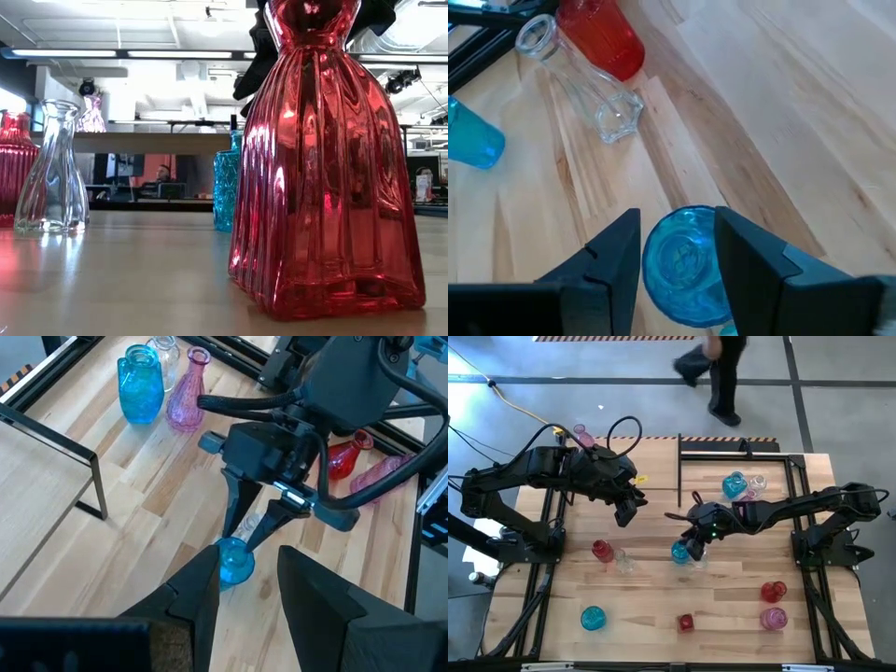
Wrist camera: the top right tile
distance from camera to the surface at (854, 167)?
23.1 cm.

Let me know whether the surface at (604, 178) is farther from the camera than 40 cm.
No.

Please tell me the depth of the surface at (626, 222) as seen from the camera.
8.9 cm.

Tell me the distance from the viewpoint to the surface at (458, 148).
33.4 cm.

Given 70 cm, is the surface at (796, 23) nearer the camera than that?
Yes.

